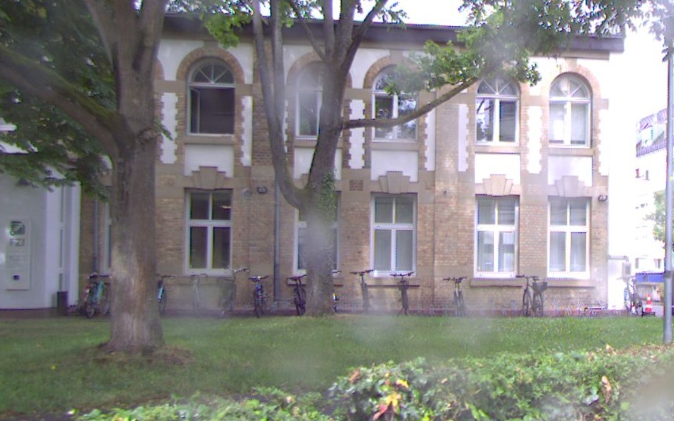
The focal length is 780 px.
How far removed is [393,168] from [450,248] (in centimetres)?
266

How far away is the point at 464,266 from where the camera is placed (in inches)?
853

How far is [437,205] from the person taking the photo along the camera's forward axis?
855 inches

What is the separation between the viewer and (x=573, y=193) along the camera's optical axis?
22.1 m

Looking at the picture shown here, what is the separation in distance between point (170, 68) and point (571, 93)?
11100mm

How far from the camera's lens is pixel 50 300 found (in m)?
20.9

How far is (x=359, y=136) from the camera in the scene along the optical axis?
22.1m

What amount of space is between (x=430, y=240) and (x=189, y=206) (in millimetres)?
8066

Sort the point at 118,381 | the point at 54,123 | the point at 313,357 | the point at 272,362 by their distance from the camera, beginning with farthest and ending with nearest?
the point at 54,123 → the point at 313,357 → the point at 272,362 → the point at 118,381

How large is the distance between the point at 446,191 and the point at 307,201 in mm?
6543

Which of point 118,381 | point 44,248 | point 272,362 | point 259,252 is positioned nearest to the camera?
point 118,381

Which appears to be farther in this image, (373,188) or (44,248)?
(373,188)

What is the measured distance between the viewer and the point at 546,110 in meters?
22.5

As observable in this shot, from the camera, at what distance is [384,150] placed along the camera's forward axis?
2205 cm

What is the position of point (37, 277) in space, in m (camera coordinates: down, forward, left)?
(1.56, 20.34, 6.95)

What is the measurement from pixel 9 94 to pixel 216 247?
13.0 metres

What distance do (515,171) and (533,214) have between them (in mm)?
1274

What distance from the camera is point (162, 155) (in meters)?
22.4

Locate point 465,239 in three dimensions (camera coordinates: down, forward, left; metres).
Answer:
(0.77, 21.72, -3.61)

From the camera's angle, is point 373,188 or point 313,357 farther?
point 373,188

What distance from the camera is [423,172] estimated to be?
21904 mm

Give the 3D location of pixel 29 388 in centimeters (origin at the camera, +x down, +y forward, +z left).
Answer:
(146, 721, 255)

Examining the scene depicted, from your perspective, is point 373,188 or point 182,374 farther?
point 373,188
